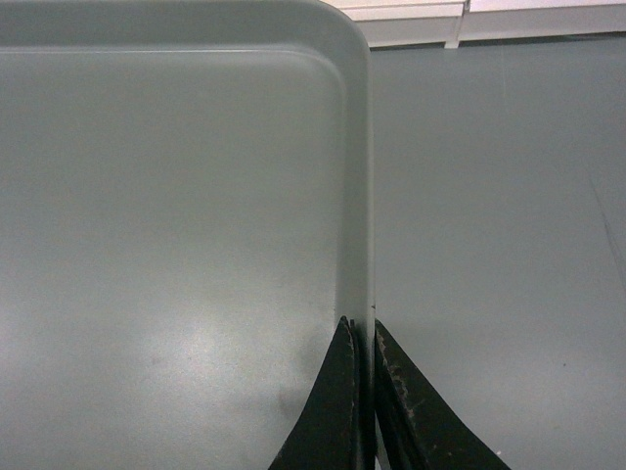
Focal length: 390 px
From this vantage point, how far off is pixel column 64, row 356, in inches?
4.1

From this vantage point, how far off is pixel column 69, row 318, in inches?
4.3

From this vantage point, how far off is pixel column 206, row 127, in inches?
5.4

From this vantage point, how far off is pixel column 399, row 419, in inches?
2.7

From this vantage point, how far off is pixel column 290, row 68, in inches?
5.8

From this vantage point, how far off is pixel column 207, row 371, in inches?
4.1

